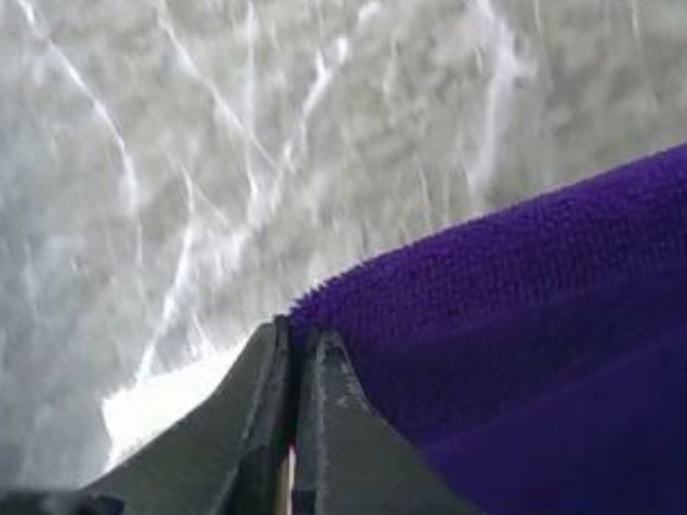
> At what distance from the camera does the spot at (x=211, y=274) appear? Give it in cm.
27.2 cm
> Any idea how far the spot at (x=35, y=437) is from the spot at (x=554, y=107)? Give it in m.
0.188 m
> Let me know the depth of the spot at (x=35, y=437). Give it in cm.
27.5 cm
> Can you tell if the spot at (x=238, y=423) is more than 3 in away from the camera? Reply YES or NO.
YES
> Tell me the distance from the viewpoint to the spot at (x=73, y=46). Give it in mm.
285 mm
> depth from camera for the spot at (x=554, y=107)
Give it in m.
0.263 m
